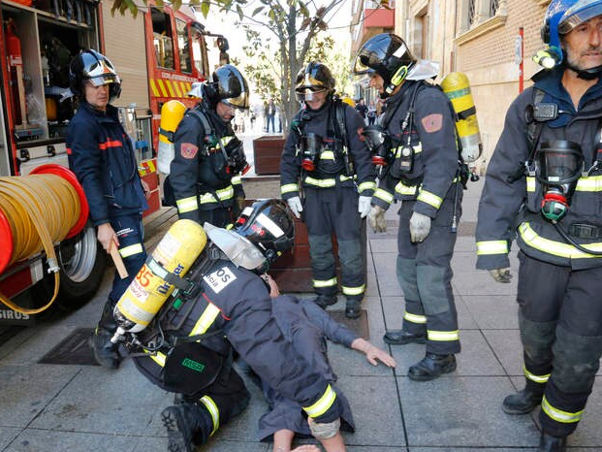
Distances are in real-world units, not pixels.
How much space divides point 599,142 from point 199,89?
99.2 inches

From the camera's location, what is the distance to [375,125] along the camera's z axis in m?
3.43

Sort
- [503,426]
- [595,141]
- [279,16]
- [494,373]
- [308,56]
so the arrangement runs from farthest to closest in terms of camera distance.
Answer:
[308,56]
[279,16]
[494,373]
[503,426]
[595,141]

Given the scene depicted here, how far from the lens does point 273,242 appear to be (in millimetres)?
2369

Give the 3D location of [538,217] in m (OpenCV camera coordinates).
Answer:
(1.02, -0.04, 2.39)

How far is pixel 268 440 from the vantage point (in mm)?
2588

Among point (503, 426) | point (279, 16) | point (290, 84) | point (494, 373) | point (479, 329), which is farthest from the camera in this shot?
point (290, 84)

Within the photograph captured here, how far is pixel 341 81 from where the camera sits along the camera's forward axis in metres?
34.9

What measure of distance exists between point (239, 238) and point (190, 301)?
387 mm

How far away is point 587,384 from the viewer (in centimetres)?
234

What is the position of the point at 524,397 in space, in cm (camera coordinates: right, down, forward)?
(112, 86, 280)

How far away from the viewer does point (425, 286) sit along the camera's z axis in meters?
3.27

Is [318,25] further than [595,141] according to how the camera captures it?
Yes

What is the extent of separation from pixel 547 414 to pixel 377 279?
2.60 metres

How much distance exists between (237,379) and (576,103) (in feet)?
6.59

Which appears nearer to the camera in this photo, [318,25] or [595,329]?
[595,329]

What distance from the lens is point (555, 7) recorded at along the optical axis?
2.29 m

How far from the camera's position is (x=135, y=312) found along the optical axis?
232cm

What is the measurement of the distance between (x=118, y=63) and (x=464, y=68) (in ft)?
31.4

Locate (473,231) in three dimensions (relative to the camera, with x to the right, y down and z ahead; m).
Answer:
(2.05, 0.06, 6.59)

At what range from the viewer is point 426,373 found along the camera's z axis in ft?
10.3

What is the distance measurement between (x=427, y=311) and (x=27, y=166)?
3080 millimetres

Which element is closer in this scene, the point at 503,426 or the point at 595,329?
the point at 595,329
